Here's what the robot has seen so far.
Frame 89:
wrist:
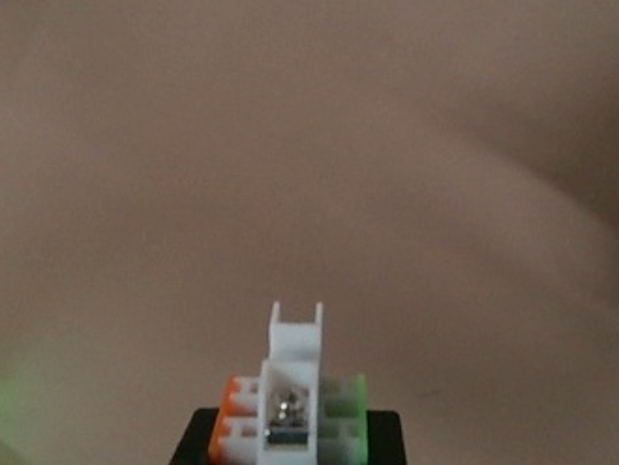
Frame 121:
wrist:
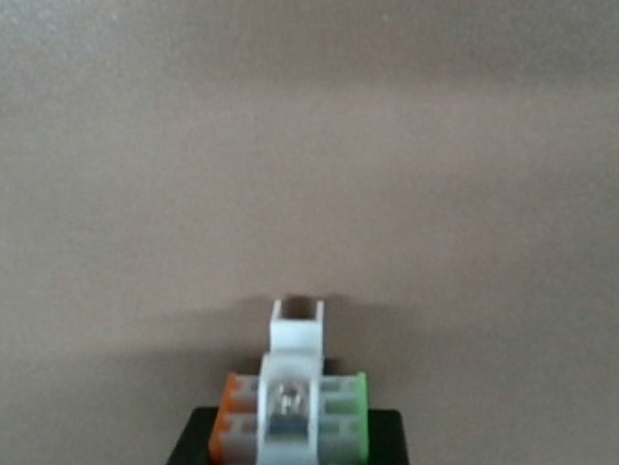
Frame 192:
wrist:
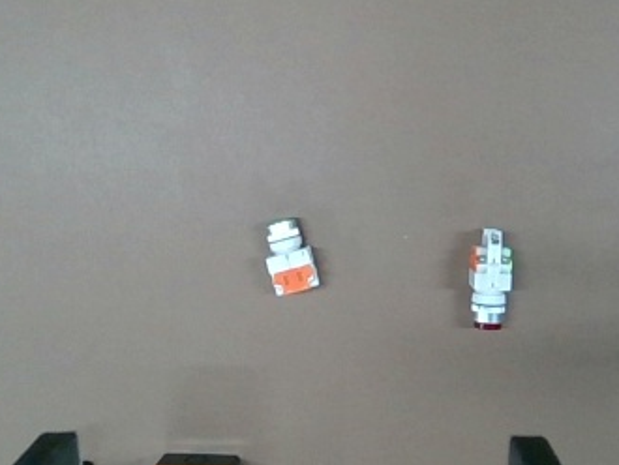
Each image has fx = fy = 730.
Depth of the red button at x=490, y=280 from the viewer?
About 23.2 in.

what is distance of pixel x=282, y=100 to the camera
About 24.9 in.

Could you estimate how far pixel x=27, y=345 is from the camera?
About 26.4 in.

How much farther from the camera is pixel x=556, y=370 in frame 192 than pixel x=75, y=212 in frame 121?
18.7 in.

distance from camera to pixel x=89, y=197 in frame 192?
About 25.8 in.

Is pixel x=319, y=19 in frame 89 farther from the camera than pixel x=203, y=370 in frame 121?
Yes.

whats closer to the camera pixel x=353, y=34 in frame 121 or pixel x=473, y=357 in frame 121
Pixel x=353, y=34 in frame 121.

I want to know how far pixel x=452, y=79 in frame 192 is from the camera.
About 24.4 in.

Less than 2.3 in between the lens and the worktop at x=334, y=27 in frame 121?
No.

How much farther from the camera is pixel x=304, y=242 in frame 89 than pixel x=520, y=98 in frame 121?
15.6 in.

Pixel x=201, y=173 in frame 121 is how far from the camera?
About 5.9 in.

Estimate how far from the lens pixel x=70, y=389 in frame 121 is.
About 6.6 in.

